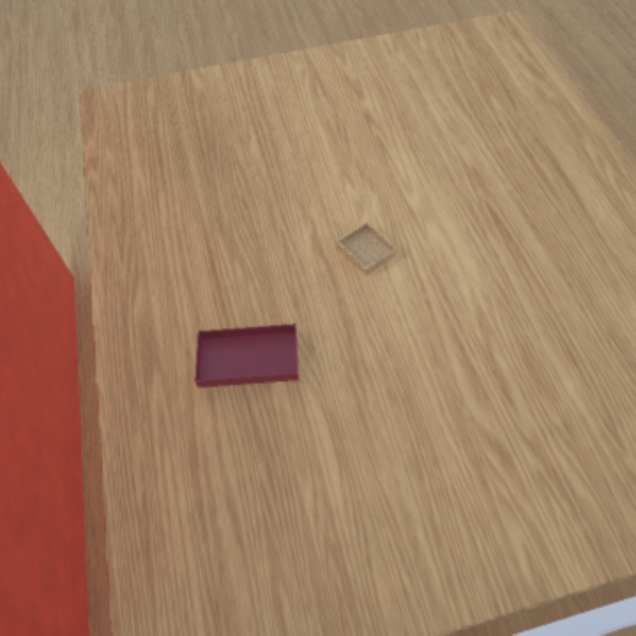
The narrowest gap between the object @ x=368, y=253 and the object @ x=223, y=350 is 169 millimetres.
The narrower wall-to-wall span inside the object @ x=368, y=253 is 69 millimetres.
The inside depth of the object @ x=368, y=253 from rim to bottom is 16 millimetres.
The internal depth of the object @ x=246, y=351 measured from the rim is 23 millimetres.
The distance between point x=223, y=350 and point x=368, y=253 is 325 millimetres.
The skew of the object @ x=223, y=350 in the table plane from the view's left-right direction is 3 degrees.
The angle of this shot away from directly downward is 33 degrees.
